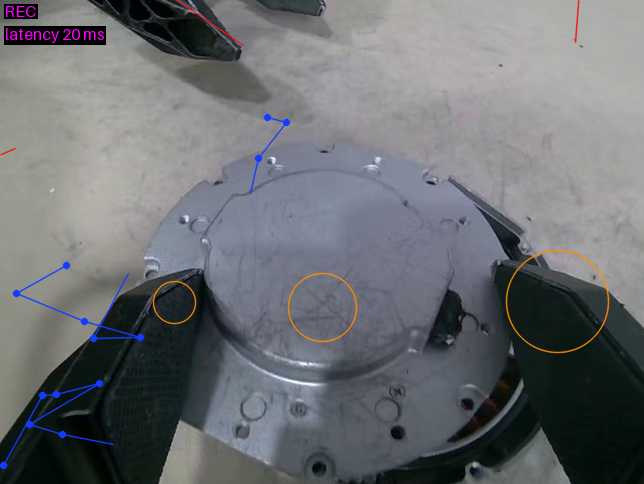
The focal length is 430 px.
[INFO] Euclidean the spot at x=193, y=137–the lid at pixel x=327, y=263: 105 mm
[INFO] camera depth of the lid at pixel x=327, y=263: 96 mm
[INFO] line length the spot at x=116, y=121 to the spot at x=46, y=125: 28 mm
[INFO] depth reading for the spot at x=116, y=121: 175 mm
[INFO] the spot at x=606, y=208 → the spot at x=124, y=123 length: 197 mm
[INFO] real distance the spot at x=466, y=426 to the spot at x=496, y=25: 227 mm
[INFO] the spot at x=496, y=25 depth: 236 mm
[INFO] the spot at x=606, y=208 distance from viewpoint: 166 mm
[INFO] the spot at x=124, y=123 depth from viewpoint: 174 mm
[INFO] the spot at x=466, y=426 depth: 86 mm
